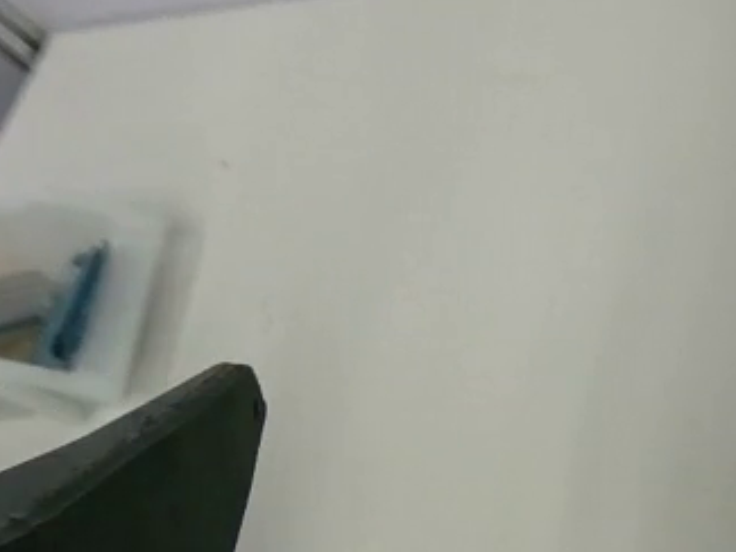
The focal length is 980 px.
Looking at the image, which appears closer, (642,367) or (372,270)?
(642,367)

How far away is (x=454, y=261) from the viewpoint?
20.89 inches

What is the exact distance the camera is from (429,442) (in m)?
0.49

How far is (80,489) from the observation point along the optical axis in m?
0.10

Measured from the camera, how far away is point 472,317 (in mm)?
508

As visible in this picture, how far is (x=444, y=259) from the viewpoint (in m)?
0.54

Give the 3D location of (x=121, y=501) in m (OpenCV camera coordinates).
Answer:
(-0.025, 0.023, 0.107)

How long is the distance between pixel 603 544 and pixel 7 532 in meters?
0.36

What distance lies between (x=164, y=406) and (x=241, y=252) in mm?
498

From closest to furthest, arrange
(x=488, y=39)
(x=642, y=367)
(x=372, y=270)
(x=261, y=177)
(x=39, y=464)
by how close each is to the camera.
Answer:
1. (x=39, y=464)
2. (x=642, y=367)
3. (x=372, y=270)
4. (x=488, y=39)
5. (x=261, y=177)

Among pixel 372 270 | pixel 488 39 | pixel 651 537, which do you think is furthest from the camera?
pixel 488 39

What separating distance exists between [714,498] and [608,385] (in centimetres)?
7.5

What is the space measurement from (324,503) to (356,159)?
0.698ft

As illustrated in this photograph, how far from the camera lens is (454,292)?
521 millimetres

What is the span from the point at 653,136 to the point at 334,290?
0.650 feet

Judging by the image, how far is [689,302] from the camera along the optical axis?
44.5 cm

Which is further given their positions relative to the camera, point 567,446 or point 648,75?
point 648,75

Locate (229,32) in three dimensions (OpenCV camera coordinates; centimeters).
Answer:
(-9.6, -17.6, 73.5)

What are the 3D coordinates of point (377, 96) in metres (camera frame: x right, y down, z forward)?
(0.008, -0.113, 0.623)

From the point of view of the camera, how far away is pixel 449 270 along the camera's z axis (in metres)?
0.53

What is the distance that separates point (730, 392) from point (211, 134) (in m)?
0.41

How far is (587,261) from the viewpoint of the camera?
0.49 meters

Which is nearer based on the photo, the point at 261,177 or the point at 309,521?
the point at 309,521
